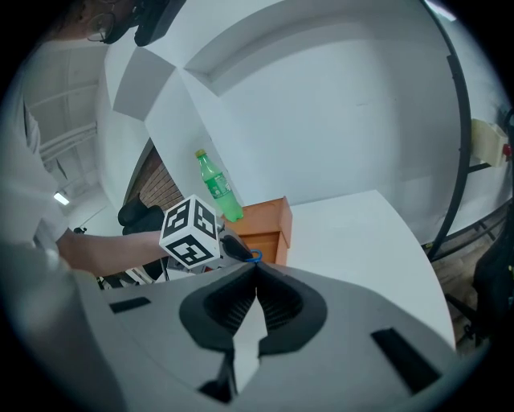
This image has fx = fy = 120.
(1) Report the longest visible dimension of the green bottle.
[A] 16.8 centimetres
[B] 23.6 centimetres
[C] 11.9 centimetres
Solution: B
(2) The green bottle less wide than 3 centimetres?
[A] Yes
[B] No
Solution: B
